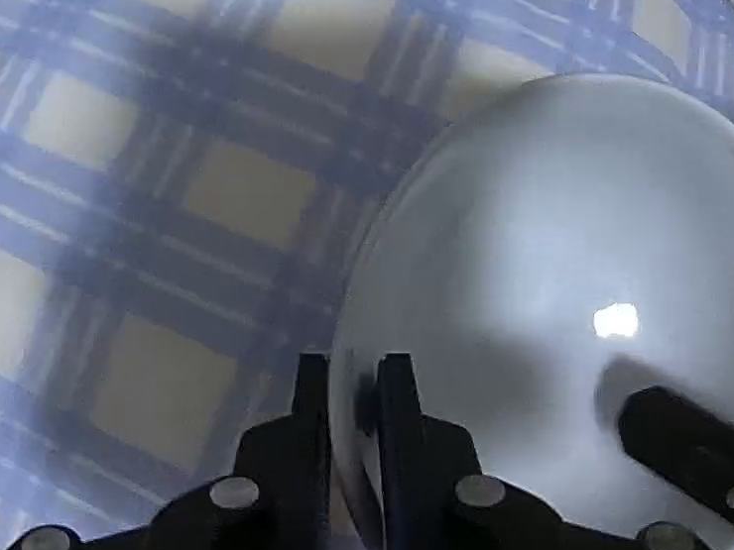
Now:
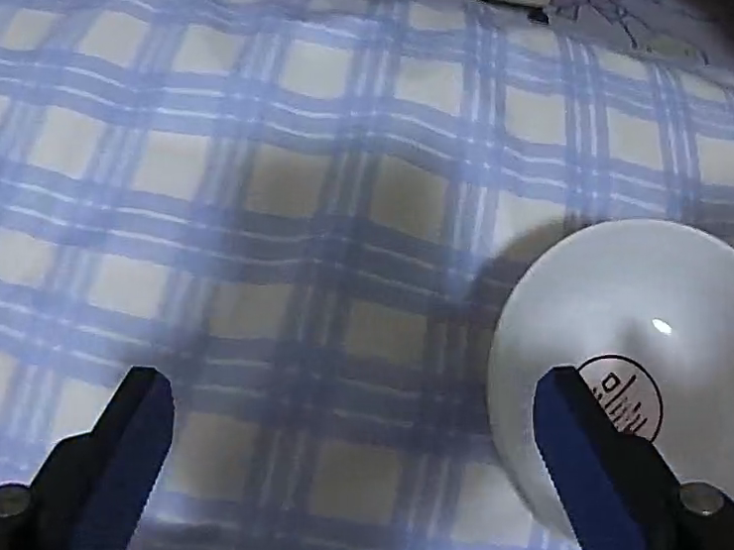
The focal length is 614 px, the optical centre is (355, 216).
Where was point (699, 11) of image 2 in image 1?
out of view
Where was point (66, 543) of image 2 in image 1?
on the gripper
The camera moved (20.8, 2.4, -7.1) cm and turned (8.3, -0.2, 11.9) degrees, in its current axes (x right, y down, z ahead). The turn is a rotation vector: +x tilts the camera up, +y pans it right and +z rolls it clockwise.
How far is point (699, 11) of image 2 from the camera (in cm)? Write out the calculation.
Match in image 1: out of view, so can't triangulate
Estimated depth ~ 87.9 cm
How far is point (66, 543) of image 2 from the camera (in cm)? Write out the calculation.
Match in image 1: it moves with the camera, so can't triangulate
Estimated depth ~ 6.4 cm
